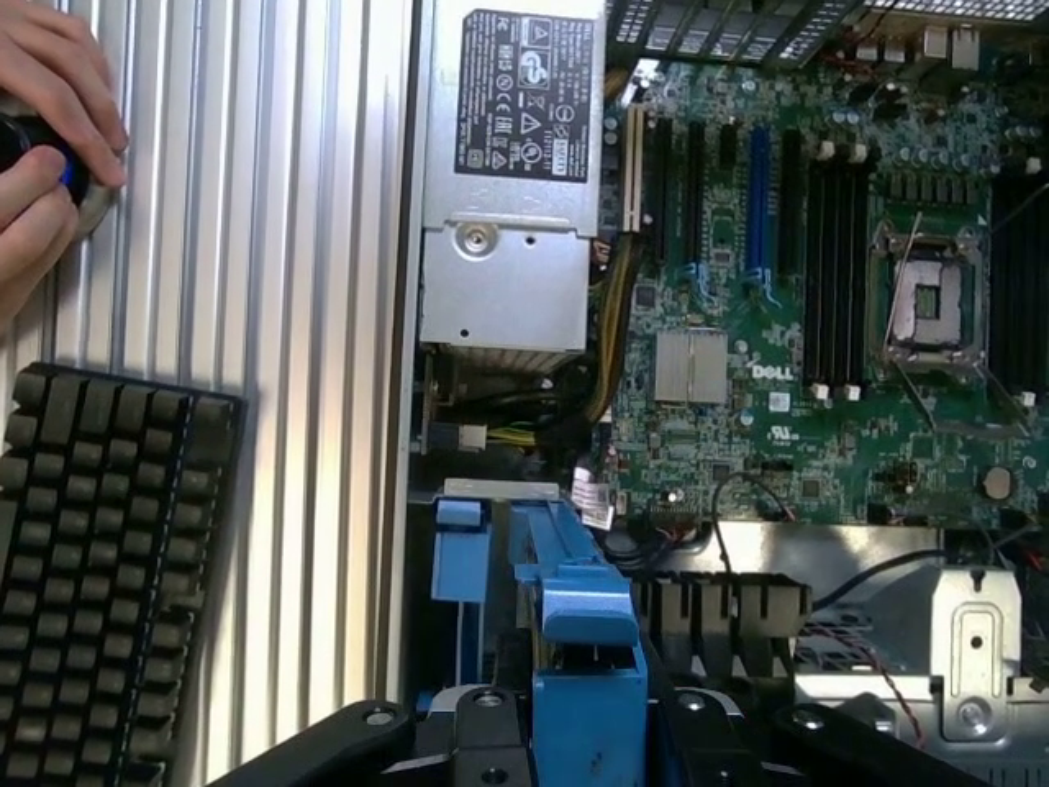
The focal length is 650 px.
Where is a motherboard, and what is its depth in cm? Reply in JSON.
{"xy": [840, 320], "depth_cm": 39.6}
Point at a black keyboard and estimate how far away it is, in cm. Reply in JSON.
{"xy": [118, 479], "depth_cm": 35.4}
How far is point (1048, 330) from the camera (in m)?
0.404
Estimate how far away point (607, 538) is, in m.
0.390
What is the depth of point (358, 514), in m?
0.400
